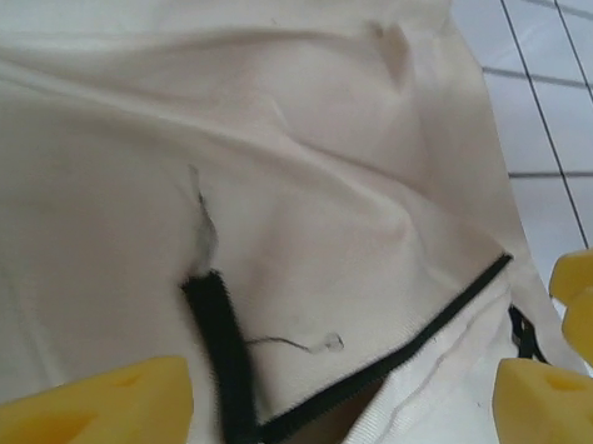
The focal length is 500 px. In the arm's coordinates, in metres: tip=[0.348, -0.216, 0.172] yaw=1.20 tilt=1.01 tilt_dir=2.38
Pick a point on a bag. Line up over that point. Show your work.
Bag: at (123, 54)
Going straight down, the gripper lands at: (154, 406)
Offset right in the image ≈ -0.047 m
Offset up in the image ≈ 0.134 m
Image right, in the arm's axes = (cos(yaw), sin(yaw)) = (cos(1.20), sin(1.20)) = (0.362, 0.932)
Image up, in the arm's axes = (-sin(yaw), cos(yaw)) = (-0.932, 0.362)
Move = offset right × image right + offset up × image up = -0.047 × (0.362, 0.932) + 0.134 × (-0.932, 0.362) = (-0.142, 0.005) m
New position = tip + move = (0.348, -0.216) + (-0.142, 0.005) = (0.206, -0.211) m
Length of the move = √((-0.142)² + 0.005²) = 0.142 m
Lined up before moving (within 0.02 m)? 0.142 ≥ 0.02, so no
